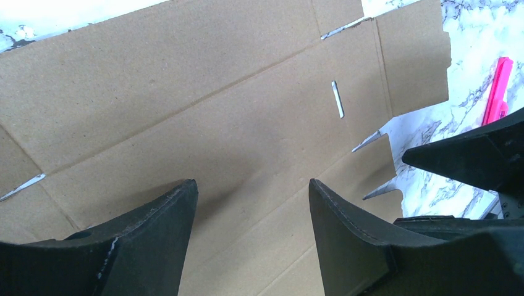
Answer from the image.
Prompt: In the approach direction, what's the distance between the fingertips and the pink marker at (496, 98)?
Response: 7.4 inches

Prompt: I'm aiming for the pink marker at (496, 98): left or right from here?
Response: right

